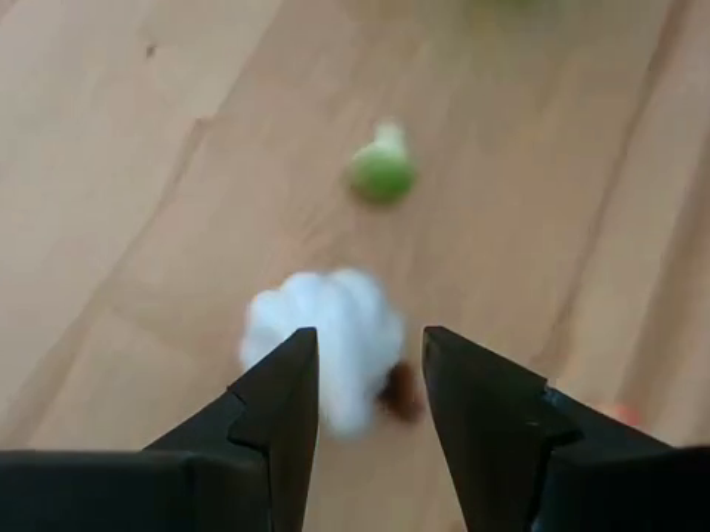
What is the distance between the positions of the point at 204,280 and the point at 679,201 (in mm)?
252

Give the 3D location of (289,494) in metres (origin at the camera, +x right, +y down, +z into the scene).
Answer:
(-0.011, 0.038, 0.079)

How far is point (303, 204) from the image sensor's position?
0.690ft

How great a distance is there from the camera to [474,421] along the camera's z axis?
0.079 m

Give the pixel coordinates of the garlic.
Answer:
[327, 340]

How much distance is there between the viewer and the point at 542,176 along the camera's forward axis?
0.247 meters

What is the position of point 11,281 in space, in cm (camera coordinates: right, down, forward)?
(-13.2, 0.6, 17.4)

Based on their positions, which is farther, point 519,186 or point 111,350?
point 519,186

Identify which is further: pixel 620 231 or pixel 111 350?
pixel 620 231

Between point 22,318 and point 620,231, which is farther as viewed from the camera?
point 620,231

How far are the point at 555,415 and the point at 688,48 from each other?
1.006 feet

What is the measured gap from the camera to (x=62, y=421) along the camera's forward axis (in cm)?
17.4

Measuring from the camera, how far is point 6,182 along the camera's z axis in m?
0.178

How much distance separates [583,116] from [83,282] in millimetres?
253

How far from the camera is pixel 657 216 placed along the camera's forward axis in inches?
10.39

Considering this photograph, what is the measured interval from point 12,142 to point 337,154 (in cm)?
13.3

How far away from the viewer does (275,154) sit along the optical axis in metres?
0.209

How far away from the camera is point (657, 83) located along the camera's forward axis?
27.4 centimetres
